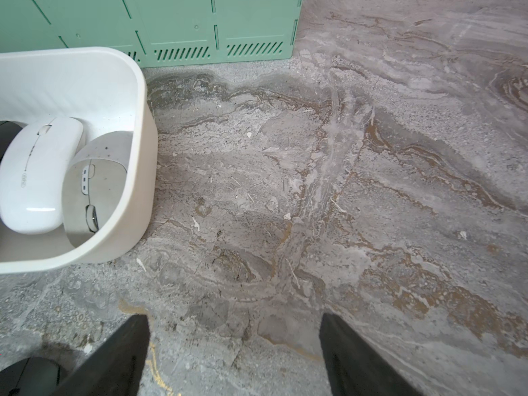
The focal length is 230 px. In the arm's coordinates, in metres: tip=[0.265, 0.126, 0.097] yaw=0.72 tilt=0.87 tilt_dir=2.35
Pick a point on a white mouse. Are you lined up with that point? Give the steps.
White mouse: at (36, 171)
Where the gripper would land, going straight down: (251, 316)
Error right in the image ~ -0.179 m
Error up in the image ~ 0.101 m
Image right, in the arm's axes = (cos(yaw), sin(yaw)) = (cos(0.72), sin(0.72)) = (0.752, 0.659)
Image up, in the arm's axes = (-sin(yaw), cos(yaw)) = (-0.659, 0.752)
Move = error right * image right + error up * image up = -0.179 * (0.752, 0.659) + 0.101 * (-0.659, 0.752) = (-0.201, -0.042) m
Goal = tip + move = (0.265, 0.126) + (-0.201, -0.042) = (0.064, 0.084) m
Distance to move = sqrt((-0.201)**2 + (-0.042)**2) = 0.205 m
Lined up (within 0.02 m)? 0.205 >= 0.02, so no
